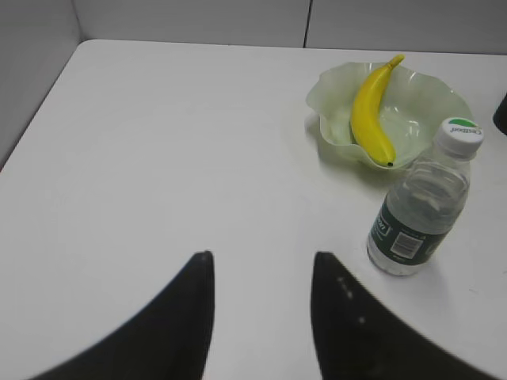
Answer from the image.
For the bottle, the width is 55 millimetres.
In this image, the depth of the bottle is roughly 329 millimetres.
